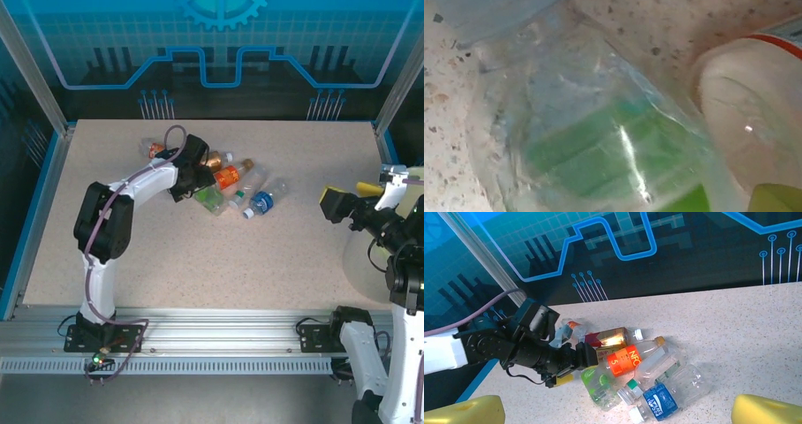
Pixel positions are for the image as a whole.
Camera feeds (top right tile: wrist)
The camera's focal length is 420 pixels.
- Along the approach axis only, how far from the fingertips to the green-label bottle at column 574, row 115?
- 6 mm
